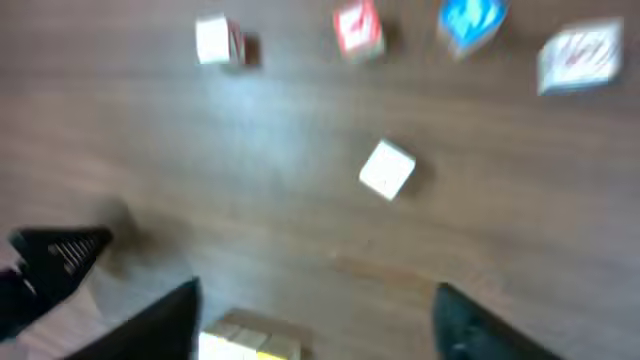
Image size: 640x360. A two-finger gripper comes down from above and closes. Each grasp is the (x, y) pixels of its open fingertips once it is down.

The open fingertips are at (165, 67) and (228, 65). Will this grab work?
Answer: No

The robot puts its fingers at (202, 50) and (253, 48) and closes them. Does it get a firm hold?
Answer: Yes

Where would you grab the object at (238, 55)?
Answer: [[225, 6], [231, 91]]

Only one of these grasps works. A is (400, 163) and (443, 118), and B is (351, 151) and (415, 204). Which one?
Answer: B

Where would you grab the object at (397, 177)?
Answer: [[363, 151], [417, 187]]

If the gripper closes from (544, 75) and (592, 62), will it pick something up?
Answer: No

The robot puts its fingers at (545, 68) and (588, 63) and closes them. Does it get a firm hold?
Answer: No

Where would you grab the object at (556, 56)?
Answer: [[511, 85], [633, 50]]

